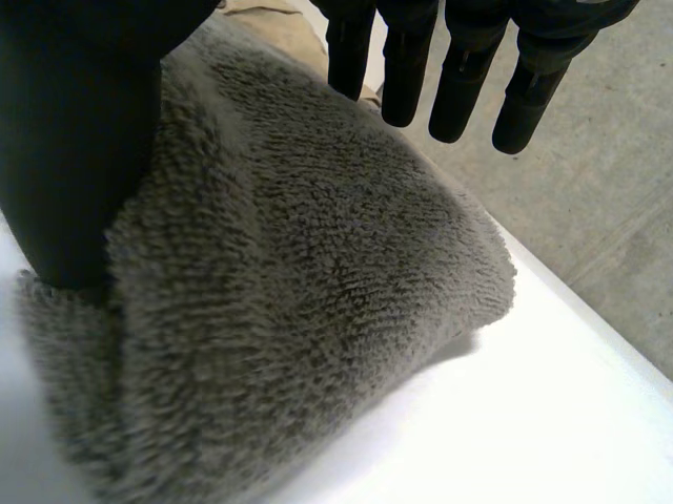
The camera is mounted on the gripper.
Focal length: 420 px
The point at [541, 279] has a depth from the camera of 519 millimetres.
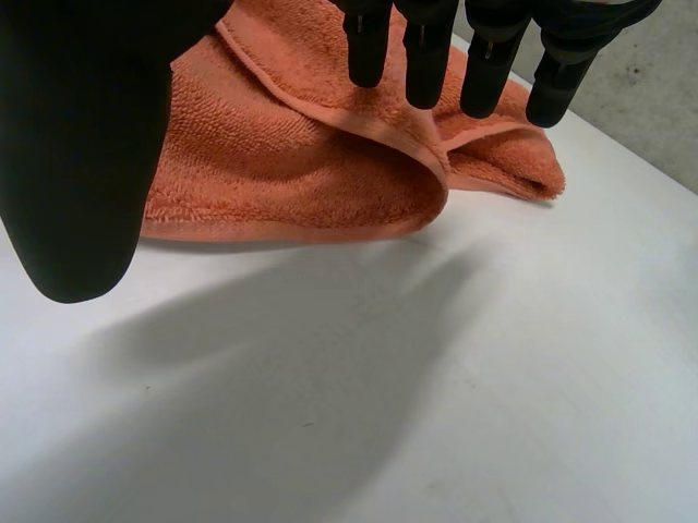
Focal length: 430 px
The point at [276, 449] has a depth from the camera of 123 millimetres.
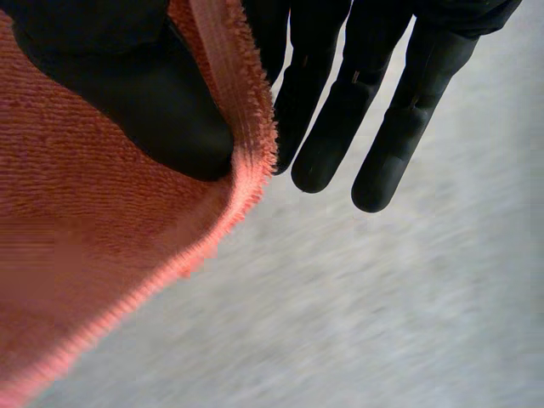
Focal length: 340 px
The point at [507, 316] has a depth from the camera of 858 millimetres.
